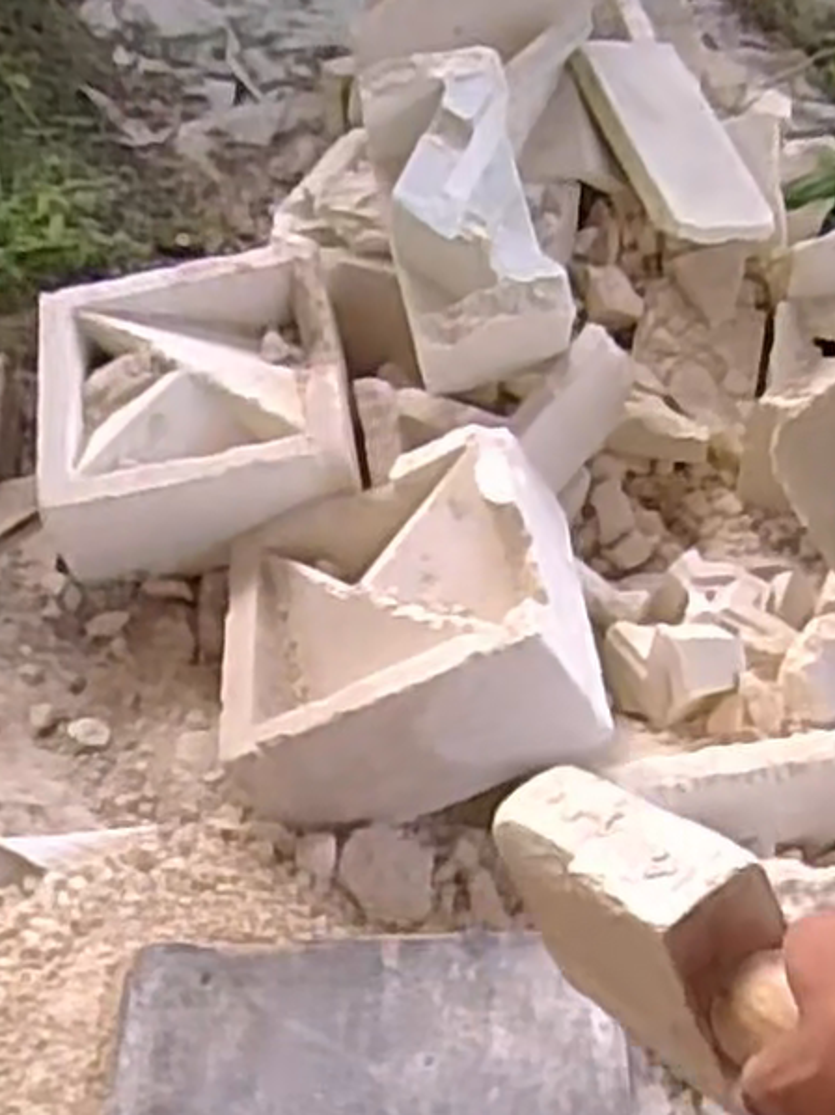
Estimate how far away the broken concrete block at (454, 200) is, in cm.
92.5
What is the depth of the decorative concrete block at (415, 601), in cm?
82.6
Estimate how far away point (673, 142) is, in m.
1.062
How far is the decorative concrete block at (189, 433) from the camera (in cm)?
94.7
